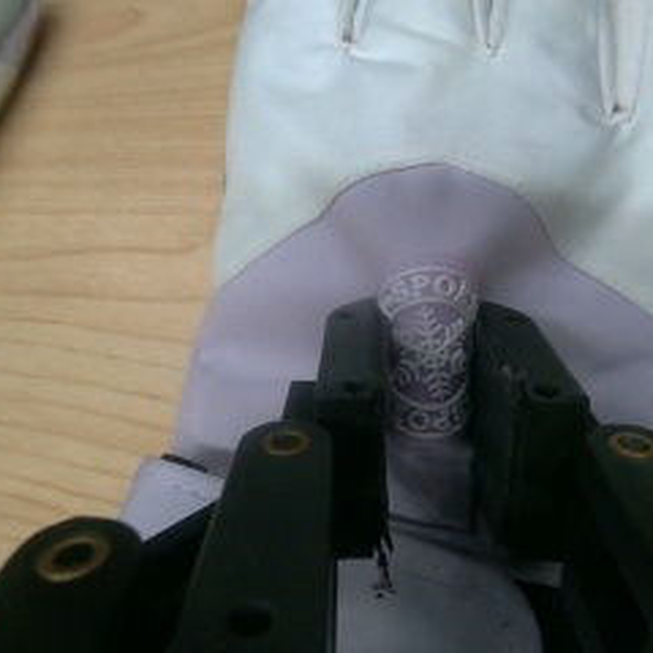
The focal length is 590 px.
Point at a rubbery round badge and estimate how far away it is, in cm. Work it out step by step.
Pixel: (428, 295)
Edges: (428, 259), (428, 442)
Span in pixels = 442 - 259 = 183 px
True span: about 2.7 cm
Distance from the camera = focal length * true span / span in pixels = 590 * 2.7 / 183 = 8.7 cm
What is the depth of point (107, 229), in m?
0.175
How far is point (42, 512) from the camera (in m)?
0.144
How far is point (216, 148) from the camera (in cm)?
17.9
